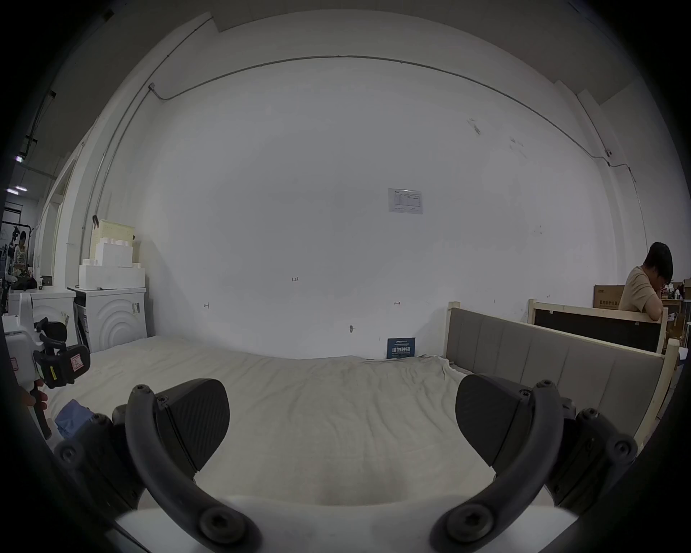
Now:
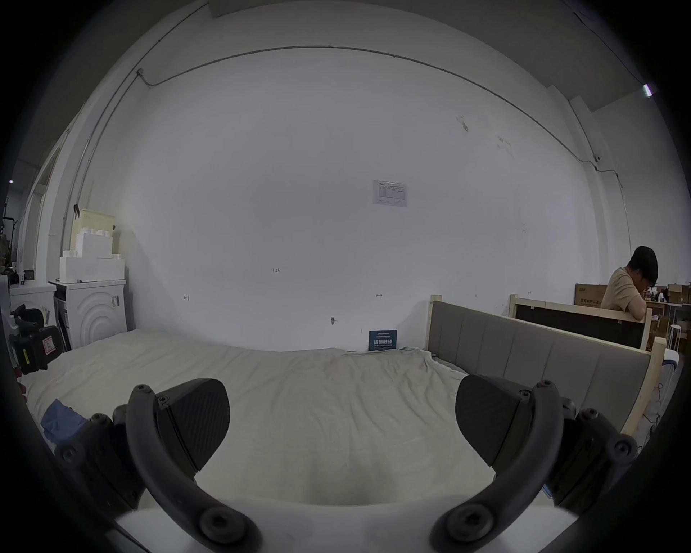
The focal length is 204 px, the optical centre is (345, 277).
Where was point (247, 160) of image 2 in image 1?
[263, 172]
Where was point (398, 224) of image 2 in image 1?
[415, 231]
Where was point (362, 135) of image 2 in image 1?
[375, 144]
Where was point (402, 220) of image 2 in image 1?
[418, 227]
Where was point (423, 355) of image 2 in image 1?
[441, 363]
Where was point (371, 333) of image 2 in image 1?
[390, 341]
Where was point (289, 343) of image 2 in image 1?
[308, 350]
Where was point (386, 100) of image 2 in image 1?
[396, 108]
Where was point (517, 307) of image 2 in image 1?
[536, 312]
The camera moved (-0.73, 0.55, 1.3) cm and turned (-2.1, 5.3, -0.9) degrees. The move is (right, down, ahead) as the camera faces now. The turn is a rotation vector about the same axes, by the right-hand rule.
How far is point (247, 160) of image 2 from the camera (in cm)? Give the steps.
Match in image 1: (263, 172)
Lens distortion: too large to triangulate
Depth by eye: about 110.4 cm
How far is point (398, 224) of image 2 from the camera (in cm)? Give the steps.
Match in image 1: (415, 231)
Lens distortion: small
Without the rotation = (415, 231) rotated by (2.1, -5.3, 0.9) degrees = (396, 225)
Shift in x = 396 - 398 = -2 px, too small to triangulate
Depth by eye: about 121.7 cm
